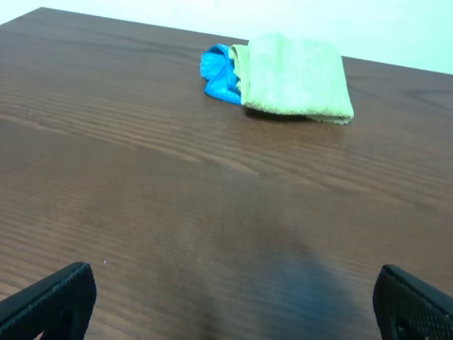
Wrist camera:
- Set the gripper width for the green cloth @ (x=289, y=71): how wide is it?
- approx. 0.144m
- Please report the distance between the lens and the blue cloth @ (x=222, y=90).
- approx. 0.414m
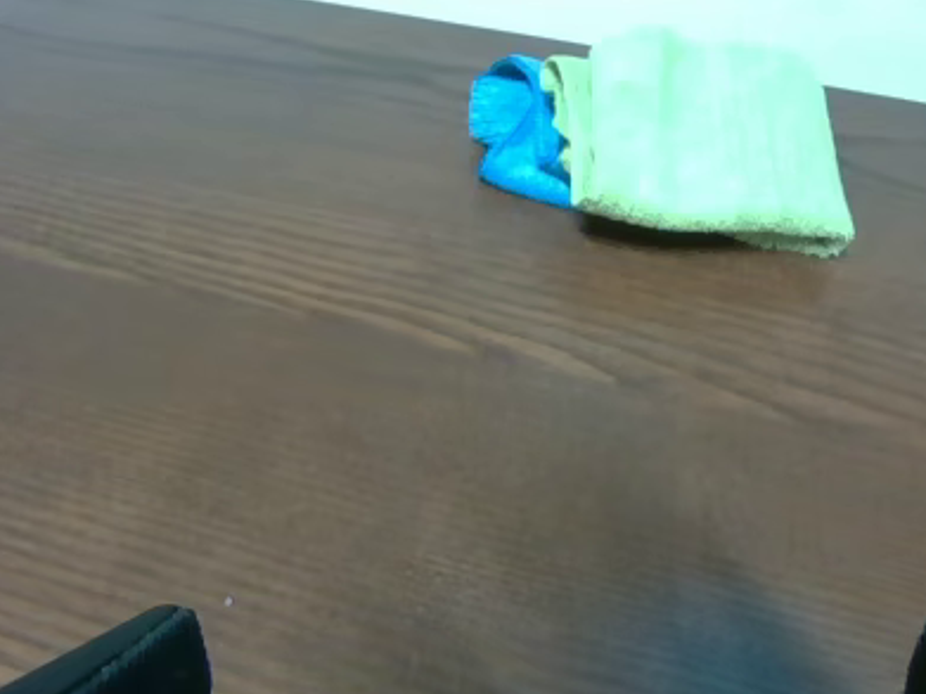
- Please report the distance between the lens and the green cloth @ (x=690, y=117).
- approx. 0.382m
